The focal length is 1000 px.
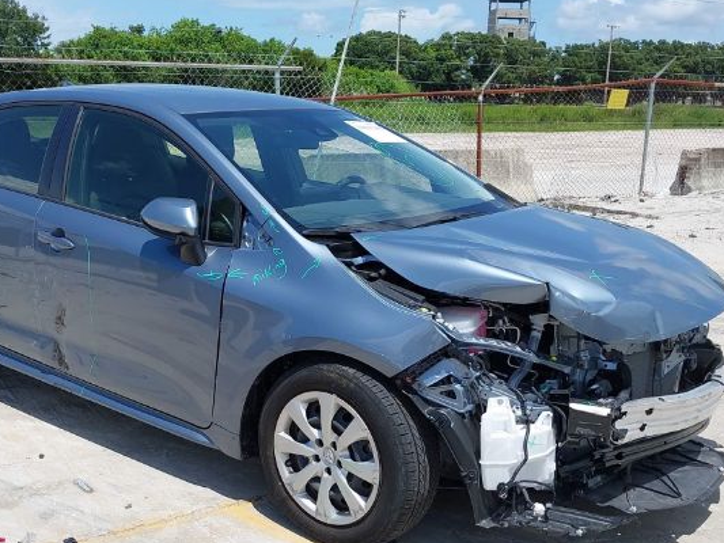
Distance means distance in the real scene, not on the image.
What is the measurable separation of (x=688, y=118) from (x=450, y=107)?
16.0 metres

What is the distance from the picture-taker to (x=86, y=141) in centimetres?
483

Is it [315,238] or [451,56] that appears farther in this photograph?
[451,56]

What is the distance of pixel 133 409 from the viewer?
4553 millimetres

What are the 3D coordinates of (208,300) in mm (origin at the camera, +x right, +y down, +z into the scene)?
(-644, 122, 4145)

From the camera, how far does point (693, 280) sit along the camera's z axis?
4.33 meters

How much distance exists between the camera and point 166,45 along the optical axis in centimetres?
3685

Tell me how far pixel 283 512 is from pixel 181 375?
74 centimetres

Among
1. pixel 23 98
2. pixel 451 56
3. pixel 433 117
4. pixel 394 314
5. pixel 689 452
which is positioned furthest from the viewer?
pixel 451 56

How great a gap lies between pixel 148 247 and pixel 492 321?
1541 mm

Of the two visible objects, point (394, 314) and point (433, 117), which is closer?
point (394, 314)

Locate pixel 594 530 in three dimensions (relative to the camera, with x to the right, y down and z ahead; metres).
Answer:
(0.85, 0.95, 3.68)

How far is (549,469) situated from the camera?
3688mm

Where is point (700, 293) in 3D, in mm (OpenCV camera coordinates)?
(1388, 96, 4228)

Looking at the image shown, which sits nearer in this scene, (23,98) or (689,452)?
(689,452)

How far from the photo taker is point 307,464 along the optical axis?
396 cm

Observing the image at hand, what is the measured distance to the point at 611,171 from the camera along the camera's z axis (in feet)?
73.0

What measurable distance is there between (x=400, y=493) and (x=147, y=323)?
4.68ft

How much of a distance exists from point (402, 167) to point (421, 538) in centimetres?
191

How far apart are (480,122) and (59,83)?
17.6 ft

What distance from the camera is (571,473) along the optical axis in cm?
386

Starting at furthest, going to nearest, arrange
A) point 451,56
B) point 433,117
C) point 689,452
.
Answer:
point 451,56 → point 433,117 → point 689,452

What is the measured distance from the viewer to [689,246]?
11.3 meters
